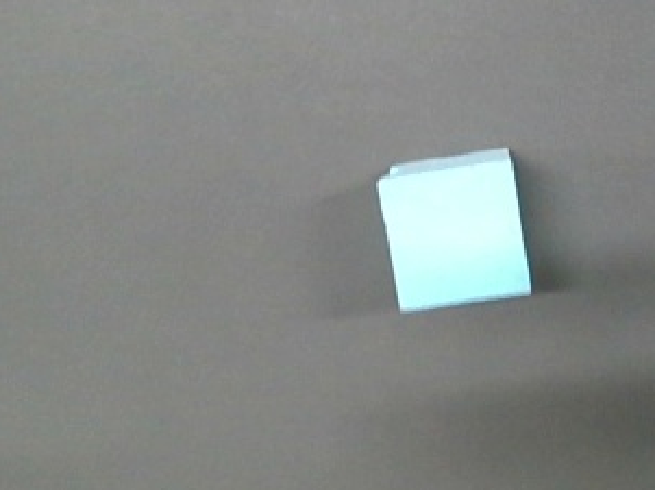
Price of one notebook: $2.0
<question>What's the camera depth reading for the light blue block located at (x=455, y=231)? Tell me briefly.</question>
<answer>The light blue block located at (x=455, y=231) appears at a camera distance of 359mm.</answer>
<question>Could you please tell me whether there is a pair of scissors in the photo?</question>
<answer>No, there isn't.</answer>
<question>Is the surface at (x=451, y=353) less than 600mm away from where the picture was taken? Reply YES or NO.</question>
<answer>YES</answer>
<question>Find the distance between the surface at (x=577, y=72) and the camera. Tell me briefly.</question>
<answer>The surface at (x=577, y=72) appears at a camera distance of 396mm.</answer>
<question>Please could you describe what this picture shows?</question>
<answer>The picture shows a single pale turquoise, roughly square object on a plain brownish-grey surface, with soft shadows around it.</answer>
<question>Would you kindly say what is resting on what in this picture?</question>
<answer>A pale blue, block-like object is resting on a plain grey surface.</answer>
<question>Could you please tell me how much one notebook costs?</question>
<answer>$2.0</answer>
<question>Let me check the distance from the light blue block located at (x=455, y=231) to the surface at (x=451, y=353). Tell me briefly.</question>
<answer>Between the light blue block located at (x=455, y=231) and the surface at (x=451, y=353), the distance is 96mm.</answer>
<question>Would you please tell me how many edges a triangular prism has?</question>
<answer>Nine edges.</answer>
